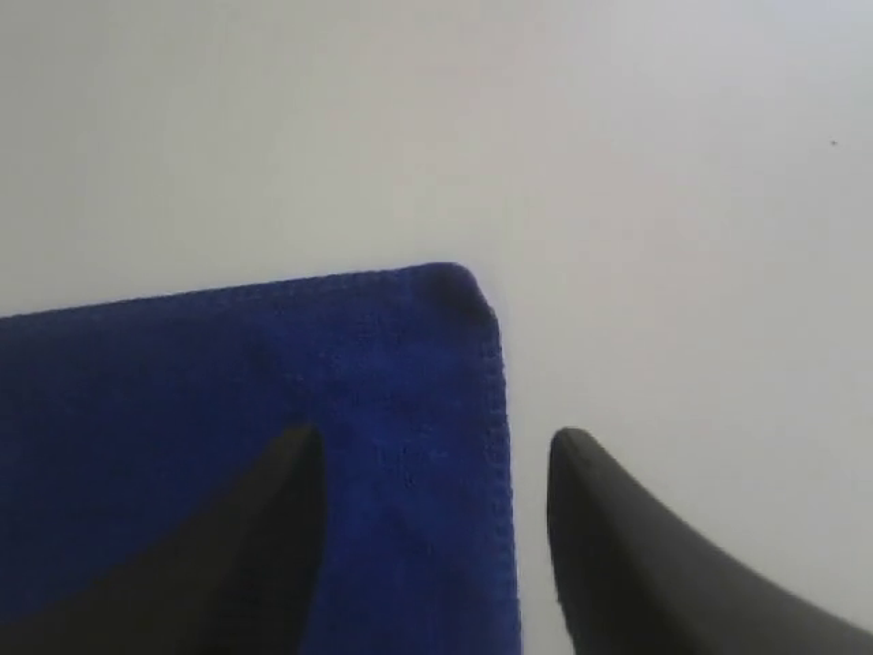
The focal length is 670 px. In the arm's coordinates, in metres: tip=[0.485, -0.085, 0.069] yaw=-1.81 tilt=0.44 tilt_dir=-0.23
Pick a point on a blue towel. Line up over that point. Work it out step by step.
Blue towel: at (138, 403)
Where the gripper would land: (429, 435)
Offset right in the picture ~ -0.078 m
Offset up in the picture ~ 0.007 m
Picture right, in the arm's axes = (cos(yaw), sin(yaw)) = (cos(-1.81), sin(-1.81)) = (-0.237, -0.972)
Picture up, in the arm's axes = (-sin(yaw), cos(yaw)) = (0.972, -0.237)
Move = offset right * picture right + offset up * picture up = -0.078 * (-0.237, -0.972) + 0.007 * (0.972, -0.237) = (0.025, 0.074) m
Target = tip + move = (0.485, -0.085) + (0.025, 0.074) = (0.510, -0.011) m
Length of the move = sqrt(0.025**2 + 0.074**2) = 0.078 m
Lined up before the move (within 0.02 m)? 0.078 >= 0.02, so no
